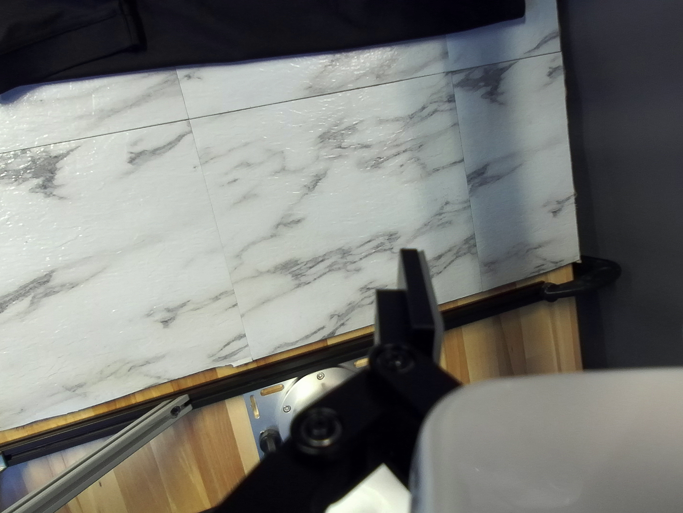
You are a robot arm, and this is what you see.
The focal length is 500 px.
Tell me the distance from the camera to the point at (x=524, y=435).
7.0 cm
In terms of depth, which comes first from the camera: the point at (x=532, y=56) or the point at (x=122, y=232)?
the point at (x=122, y=232)
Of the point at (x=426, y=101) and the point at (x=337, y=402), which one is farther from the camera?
the point at (x=426, y=101)
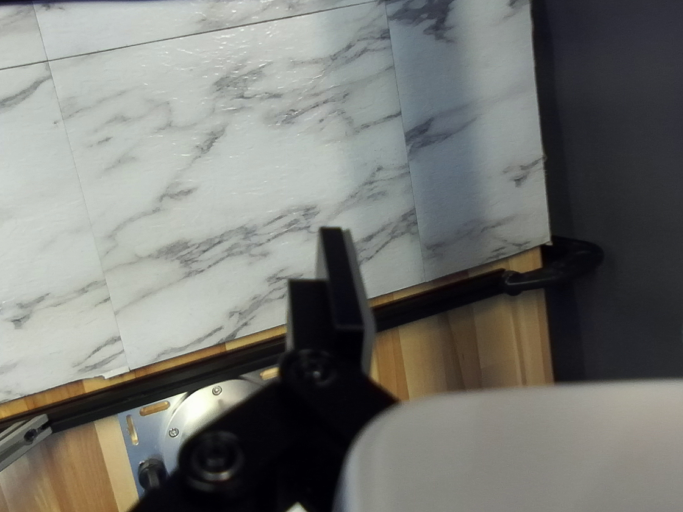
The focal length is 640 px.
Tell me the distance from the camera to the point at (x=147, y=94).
52.4 cm
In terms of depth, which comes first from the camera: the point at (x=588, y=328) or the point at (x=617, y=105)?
the point at (x=617, y=105)
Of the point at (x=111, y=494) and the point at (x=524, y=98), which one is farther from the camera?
the point at (x=524, y=98)
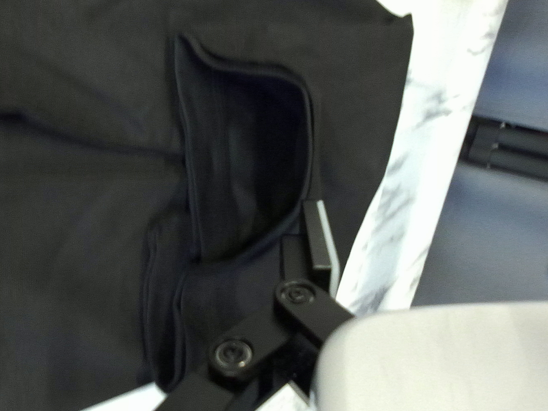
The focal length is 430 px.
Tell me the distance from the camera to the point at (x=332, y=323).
9.5 cm
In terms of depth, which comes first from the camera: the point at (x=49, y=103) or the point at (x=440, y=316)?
the point at (x=440, y=316)
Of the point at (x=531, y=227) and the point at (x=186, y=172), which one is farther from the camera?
the point at (x=531, y=227)
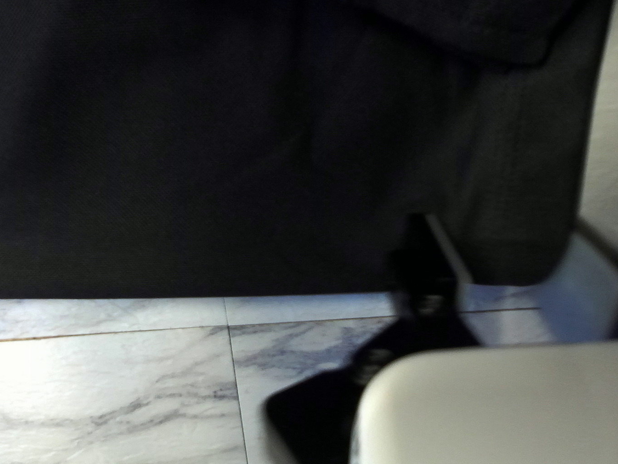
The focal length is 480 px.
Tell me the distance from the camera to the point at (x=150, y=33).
13.9 cm
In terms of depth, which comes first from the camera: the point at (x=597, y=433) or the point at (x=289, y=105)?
the point at (x=597, y=433)
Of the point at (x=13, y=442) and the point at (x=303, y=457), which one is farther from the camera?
the point at (x=13, y=442)
